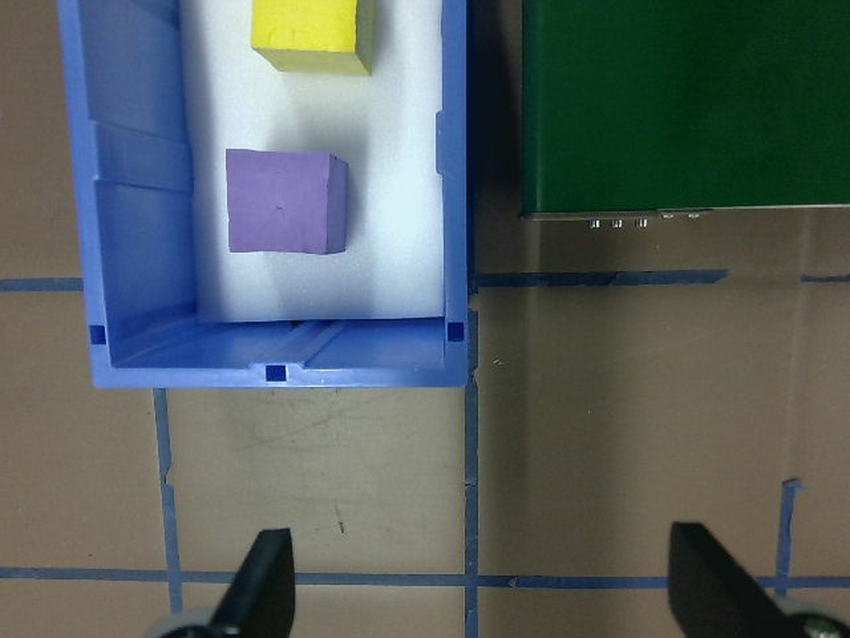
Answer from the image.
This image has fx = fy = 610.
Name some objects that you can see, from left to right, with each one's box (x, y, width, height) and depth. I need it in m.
1. blue plastic bin: [58, 0, 411, 387]; 0.342 m
2. white foam sheet: [179, 0, 265, 322]; 0.399 m
3. purple foam block: [226, 149, 122, 105]; 0.351 m
4. yellow foam block: [251, 0, 124, 74]; 0.337 m
5. green box: [523, 0, 327, 218]; 0.353 m

